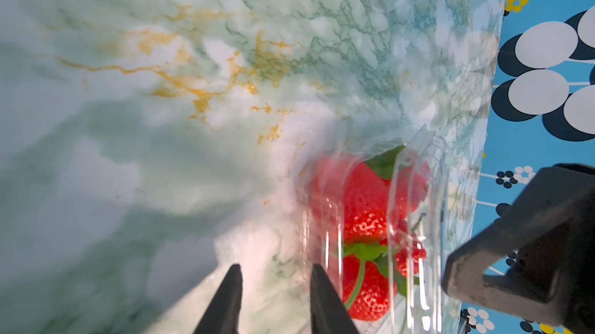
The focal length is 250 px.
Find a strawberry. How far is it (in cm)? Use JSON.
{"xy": [370, 303], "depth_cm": 12.3}
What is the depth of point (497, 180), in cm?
51.6
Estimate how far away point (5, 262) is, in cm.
6.1
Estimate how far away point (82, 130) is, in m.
0.068
